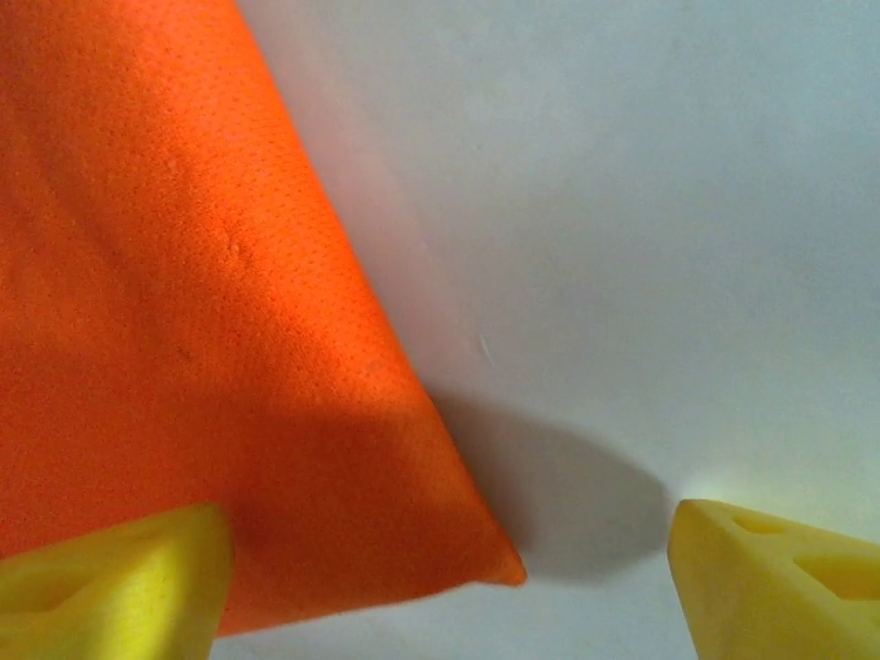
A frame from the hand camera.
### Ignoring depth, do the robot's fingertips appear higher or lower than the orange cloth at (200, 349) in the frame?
Lower

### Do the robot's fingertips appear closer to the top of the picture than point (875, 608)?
Yes

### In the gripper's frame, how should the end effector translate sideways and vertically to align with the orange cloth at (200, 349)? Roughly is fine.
0.05 meters left, then 0.03 meters up

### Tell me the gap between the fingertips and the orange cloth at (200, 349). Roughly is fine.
About 0.05 meters

